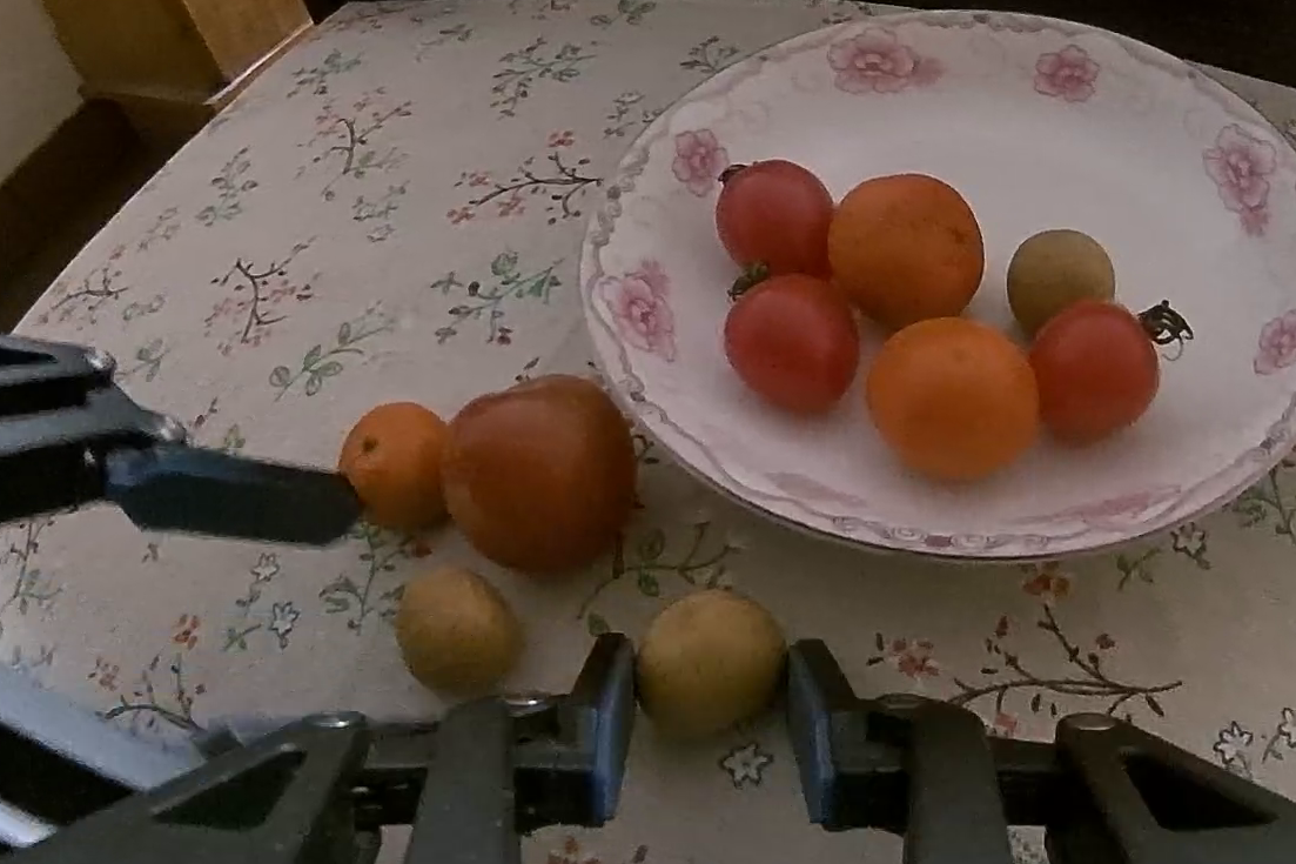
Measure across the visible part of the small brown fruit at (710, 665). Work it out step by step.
Actual size: about 2.4 cm
Edge pixels: (676, 601), (743, 725)
Apparent size = sqrt((743 - 676)^2 + (725 - 601)^2) = 141 px
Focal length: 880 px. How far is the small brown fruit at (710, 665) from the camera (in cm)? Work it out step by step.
Distance = focal length * actual size / apparent size = 880 * 2.4 / 141 = 15.0 cm
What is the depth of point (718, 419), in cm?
18.8
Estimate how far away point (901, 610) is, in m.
0.176
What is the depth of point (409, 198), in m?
0.296
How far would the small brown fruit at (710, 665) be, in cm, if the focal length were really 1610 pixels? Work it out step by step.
Distance = focal length * actual size / apparent size = 1610 * 2.4 / 141 = 27.4 cm
